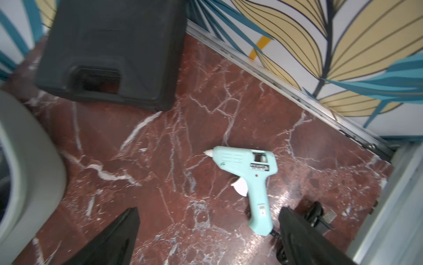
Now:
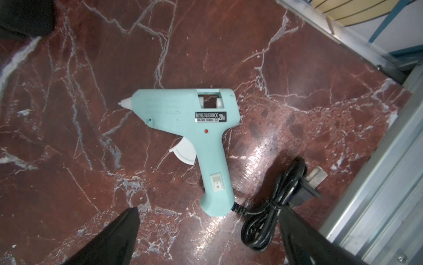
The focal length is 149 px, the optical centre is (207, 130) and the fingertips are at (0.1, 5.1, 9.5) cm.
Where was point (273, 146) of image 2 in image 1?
[298, 192]
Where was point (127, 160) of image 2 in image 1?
[199, 188]
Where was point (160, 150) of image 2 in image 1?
[221, 184]
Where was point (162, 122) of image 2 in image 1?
[230, 167]
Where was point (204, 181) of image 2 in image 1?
[253, 208]
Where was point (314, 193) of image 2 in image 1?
[329, 227]
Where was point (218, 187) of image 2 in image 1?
[263, 213]
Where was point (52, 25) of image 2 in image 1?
[172, 106]
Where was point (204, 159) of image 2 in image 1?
[254, 193]
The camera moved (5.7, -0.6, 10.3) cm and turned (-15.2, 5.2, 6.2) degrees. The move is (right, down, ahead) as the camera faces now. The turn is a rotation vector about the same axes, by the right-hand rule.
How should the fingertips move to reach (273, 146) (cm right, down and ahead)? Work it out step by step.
In image 1: (298, 192)
Lens distortion: small
With the camera's turn undone = (298, 192) rotated by (15.2, -5.2, -6.2) degrees = (279, 139)
Shift in y = 139 - 146 = -7 px, too small to triangulate
Depth by eye ≈ 16.1 cm
Right of the camera = (x - centre x) × depth / focal length = (273 - 207) × 16.1 / 149 = 7.1 cm
Down from the camera = (y - centre y) × depth / focal length = (146 - 130) × 16.1 / 149 = 1.7 cm
From the fingertips = (right, down, depth) - fingertips = (7.1, 1.7, 16.1) - (0.1, 5.1, 9.5) = (7.0, -3.4, 6.6) cm
Between the fingers? no
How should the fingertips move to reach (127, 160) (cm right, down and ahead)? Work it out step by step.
In image 1: (199, 188)
Lens distortion: small
With the camera's turn undone = (199, 188) rotated by (15.2, -5.2, -6.2) degrees = (190, 147)
Shift in x = 190 - 127 = 63 px
Pixels from centre = 190 - 207 = -17 px
Depth = (focal length × move right - pixels from centre × move ahead) / shift = (149 × 5.7 - (-17) × 10.3) / 63 = (849.3 - (-175.1)) / 63 = 1024.4 / 63 = 16.3 cm
Right of the camera ≈ -8.9 cm
Down from the camera ≈ 3.1 cm
From the fingertips = (right, down, depth) - fingertips = (-8.9, 3.1, 16.3) - (0.1, 5.1, 9.5) = (-9.0, -2.0, 6.8) cm
Between the fingers? no
